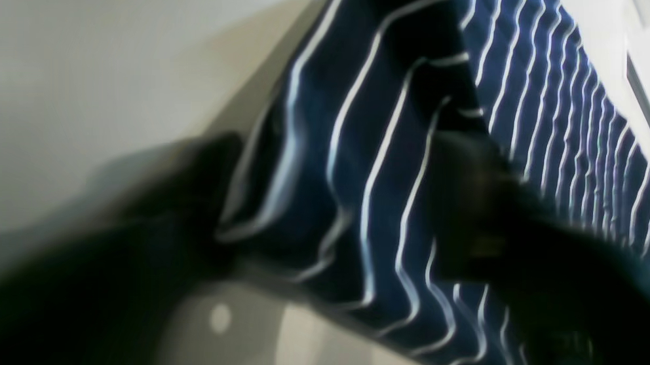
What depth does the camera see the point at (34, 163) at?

8.4 cm

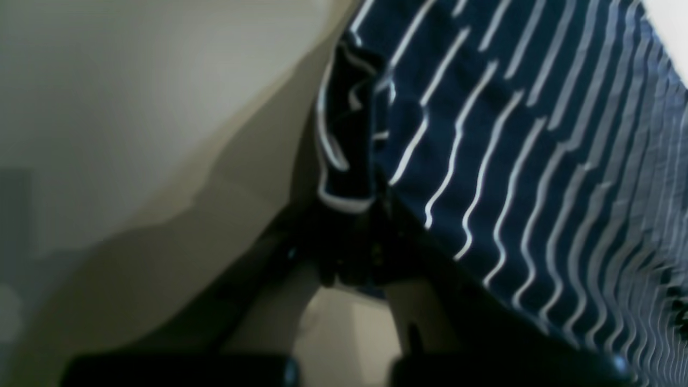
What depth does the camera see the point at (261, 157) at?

12.5 cm

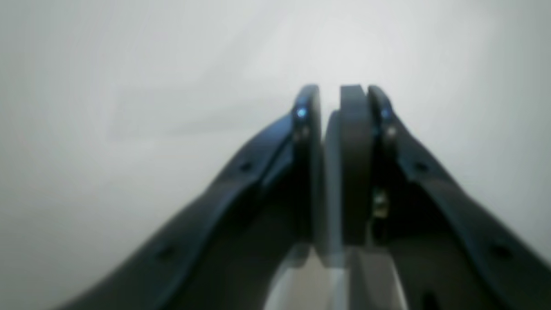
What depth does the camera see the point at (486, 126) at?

11.6 cm

